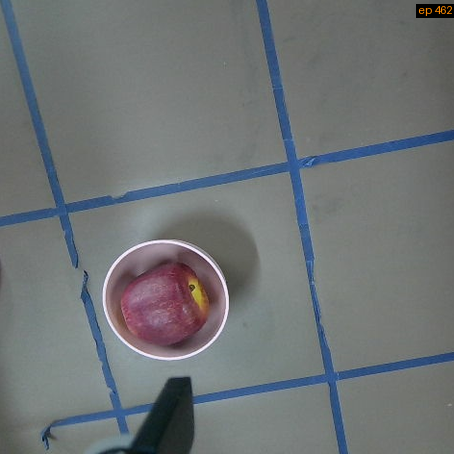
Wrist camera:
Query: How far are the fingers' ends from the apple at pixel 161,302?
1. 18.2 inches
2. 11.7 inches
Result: 2. 11.7 inches
